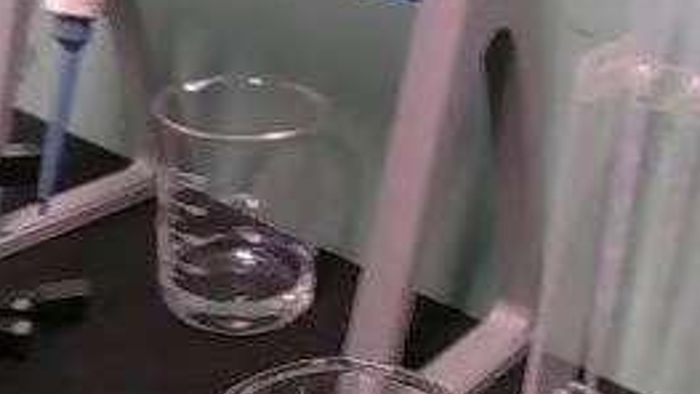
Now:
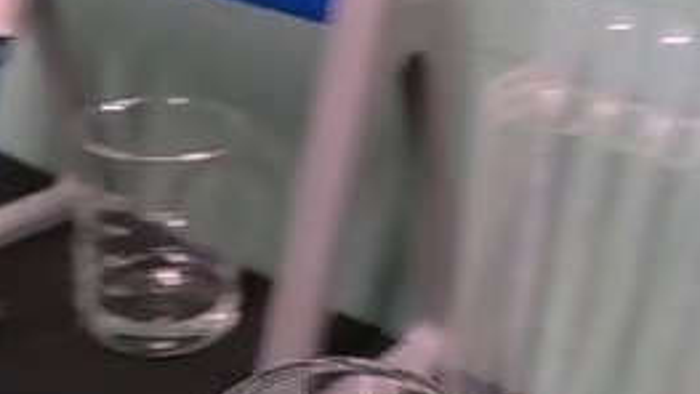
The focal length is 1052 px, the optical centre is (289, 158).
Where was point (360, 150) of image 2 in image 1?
[449, 127]
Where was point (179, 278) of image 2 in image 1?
[256, 257]
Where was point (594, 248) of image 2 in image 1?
[683, 226]
